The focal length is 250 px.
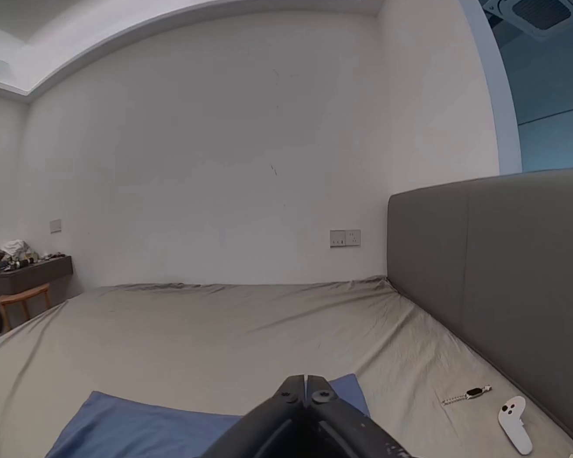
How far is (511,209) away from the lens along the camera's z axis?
41.8 centimetres

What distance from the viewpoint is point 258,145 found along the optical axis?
138.4 centimetres

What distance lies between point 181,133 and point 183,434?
59.54 inches

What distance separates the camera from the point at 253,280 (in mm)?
1415

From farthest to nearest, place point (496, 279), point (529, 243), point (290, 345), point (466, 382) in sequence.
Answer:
point (290, 345)
point (496, 279)
point (466, 382)
point (529, 243)

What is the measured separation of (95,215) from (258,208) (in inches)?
47.22

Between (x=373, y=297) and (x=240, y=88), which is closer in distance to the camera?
(x=373, y=297)

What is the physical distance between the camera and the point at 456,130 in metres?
0.712

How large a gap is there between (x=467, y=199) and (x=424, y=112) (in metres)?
0.569

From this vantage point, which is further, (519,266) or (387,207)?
(387,207)

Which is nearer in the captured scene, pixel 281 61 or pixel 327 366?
pixel 327 366

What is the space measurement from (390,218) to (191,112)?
134.3 centimetres

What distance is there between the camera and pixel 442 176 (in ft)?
2.759

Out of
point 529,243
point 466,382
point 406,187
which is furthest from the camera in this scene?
point 406,187

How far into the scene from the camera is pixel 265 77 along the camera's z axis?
1369 mm

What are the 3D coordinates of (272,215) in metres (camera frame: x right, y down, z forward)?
(-0.081, -0.078, 1.397)

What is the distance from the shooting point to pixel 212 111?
4.553ft

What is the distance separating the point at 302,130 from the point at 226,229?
0.712 meters

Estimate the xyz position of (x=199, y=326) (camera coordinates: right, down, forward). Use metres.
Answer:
(-0.337, 0.353, 0.849)

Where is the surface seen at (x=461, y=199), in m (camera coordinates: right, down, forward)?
(0.521, -0.108, 0.627)

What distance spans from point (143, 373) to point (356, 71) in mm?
1792

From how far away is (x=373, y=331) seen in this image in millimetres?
741

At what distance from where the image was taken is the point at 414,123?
104.9 centimetres
